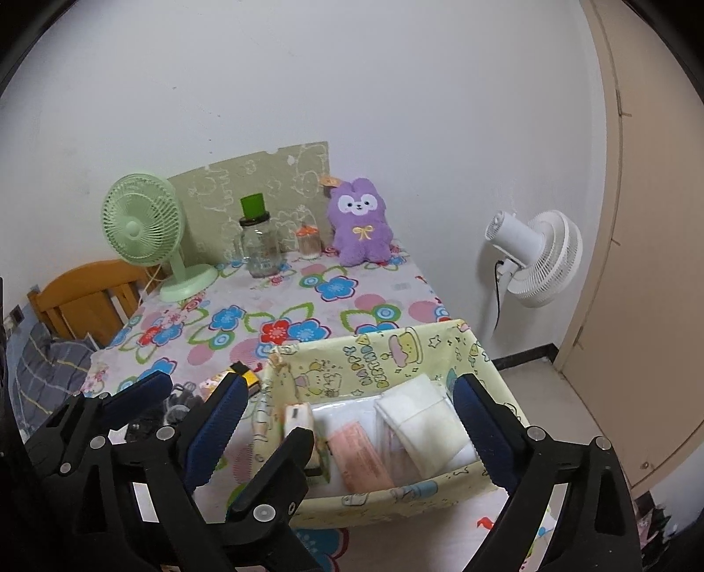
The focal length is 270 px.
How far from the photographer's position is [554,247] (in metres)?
0.526

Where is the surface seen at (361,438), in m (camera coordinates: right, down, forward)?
(0.011, 0.130, 0.235)

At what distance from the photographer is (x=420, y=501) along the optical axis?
0.136 meters

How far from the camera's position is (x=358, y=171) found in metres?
0.638

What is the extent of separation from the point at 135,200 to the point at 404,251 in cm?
62.6

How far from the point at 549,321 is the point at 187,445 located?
4.489 feet

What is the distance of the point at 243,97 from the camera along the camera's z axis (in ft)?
1.616

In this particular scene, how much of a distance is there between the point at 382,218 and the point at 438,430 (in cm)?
50.0

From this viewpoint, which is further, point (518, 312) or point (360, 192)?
point (518, 312)

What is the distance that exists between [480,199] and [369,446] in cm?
74.4

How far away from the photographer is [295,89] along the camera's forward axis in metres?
0.501

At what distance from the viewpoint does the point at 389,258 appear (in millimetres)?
612

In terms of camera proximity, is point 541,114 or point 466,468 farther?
point 541,114

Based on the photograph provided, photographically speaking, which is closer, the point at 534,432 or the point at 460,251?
the point at 534,432

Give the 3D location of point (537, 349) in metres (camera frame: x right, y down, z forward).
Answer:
(0.955, 0.240, 1.124)

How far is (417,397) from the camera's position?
0.239 meters

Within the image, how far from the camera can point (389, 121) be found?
571 millimetres

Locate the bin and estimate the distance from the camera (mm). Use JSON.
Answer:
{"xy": [440, 347], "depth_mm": 266}
